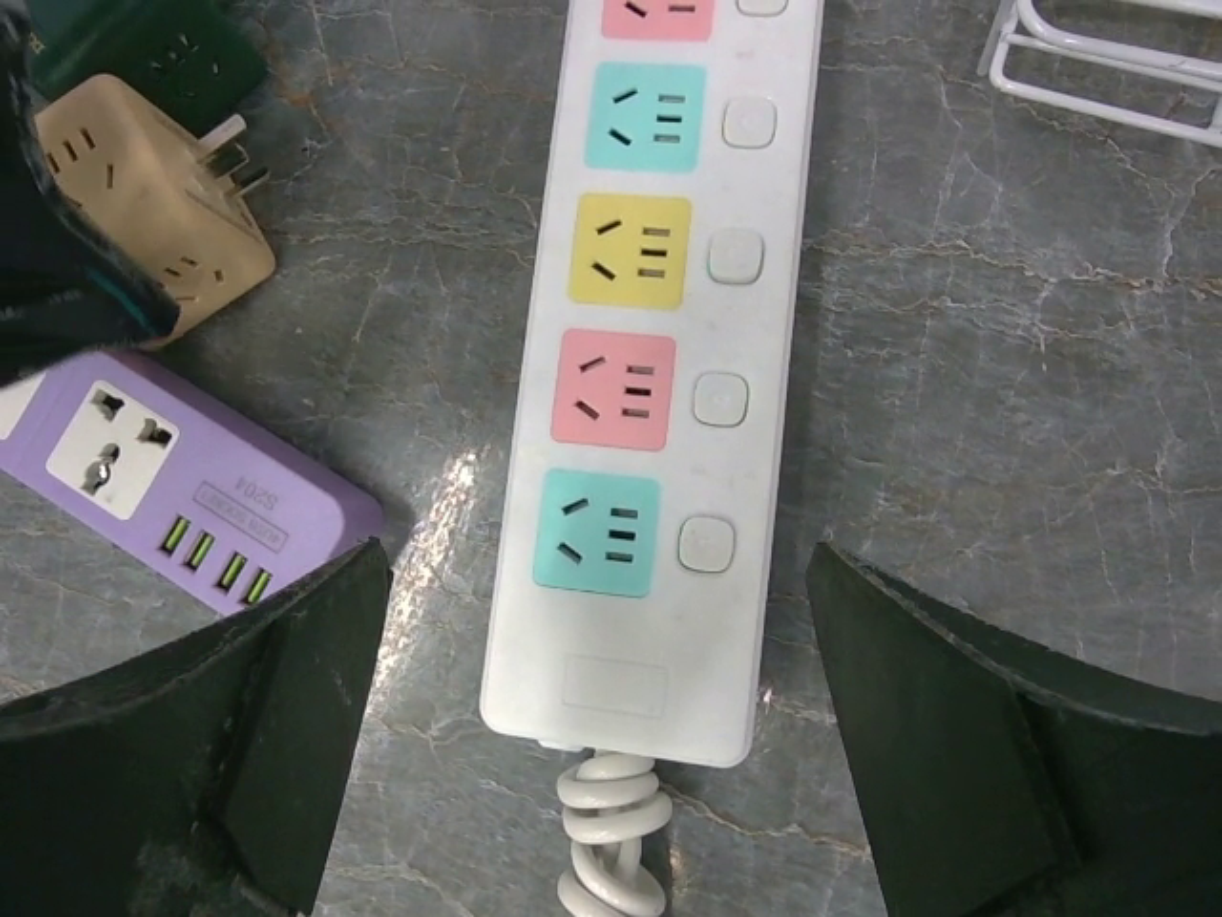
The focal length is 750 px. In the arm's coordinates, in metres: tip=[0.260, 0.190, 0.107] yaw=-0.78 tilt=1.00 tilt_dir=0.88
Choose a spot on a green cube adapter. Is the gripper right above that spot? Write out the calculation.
Green cube adapter: pixel (176, 48)
Spot straight below the gripper: (629, 562)
Error right in the image ≈ -0.145 m
Error up in the image ≈ 0.165 m
Image right, in the arm's axes = (cos(yaw), sin(yaw)) = (cos(-0.78), sin(-0.78)) = (0.711, -0.703)
Image up, in the arm's axes = (-sin(yaw), cos(yaw)) = (0.703, 0.711)
Move = error right × image right + error up × image up = -0.145 × (0.711, -0.703) + 0.165 × (0.703, 0.711) = (0.013, 0.219) m
New position = tip + move = (0.260, 0.190) + (0.013, 0.219) = (0.273, 0.409) m
Length of the move = √(0.013² + 0.219²) = 0.219 m
Lined up (within 0.02 m)? 0.219 ≥ 0.02, so no
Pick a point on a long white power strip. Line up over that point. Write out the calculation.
Long white power strip: pixel (625, 631)
Spot straight below the gripper: (629, 562)
Error right in the image ≈ -0.002 m
Error up in the image ≈ -0.020 m
Image right, in the arm's axes = (cos(yaw), sin(yaw)) = (cos(-0.78), sin(-0.78)) = (0.711, -0.703)
Image up, in the arm's axes = (-sin(yaw), cos(yaw)) = (0.703, 0.711)
Move = error right × image right + error up × image up = -0.002 × (0.711, -0.703) + (-0.020) × (0.703, 0.711) = (-0.015, -0.013) m
New position = tip + move = (0.260, 0.190) + (-0.015, -0.013) = (0.245, 0.177) m
Length of the move = √((-0.015)² + (-0.013)²) = 0.01985 m
Lined up before the move (within 0.02 m)? 0.01985 < 0.02, so yes
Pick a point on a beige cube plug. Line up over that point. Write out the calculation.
Beige cube plug: pixel (159, 190)
Spot straight below the gripper: (629, 562)
Error right in the image ≈ -0.134 m
Error up in the image ≈ 0.108 m
Image right, in the arm's axes = (cos(yaw), sin(yaw)) = (cos(-0.78), sin(-0.78)) = (0.711, -0.703)
Image up, in the arm's axes = (-sin(yaw), cos(yaw)) = (0.703, 0.711)
Move = error right × image right + error up × image up = -0.134 × (0.711, -0.703) + 0.108 × (0.703, 0.711) = (-0.019, 0.171) m
New position = tip + move = (0.260, 0.190) + (-0.019, 0.171) = (0.241, 0.361) m
Length of the move = √((-0.019)² + 0.171²) = 0.172 m
Lined up before the move (within 0.02 m)? 0.172 ≥ 0.02, so no
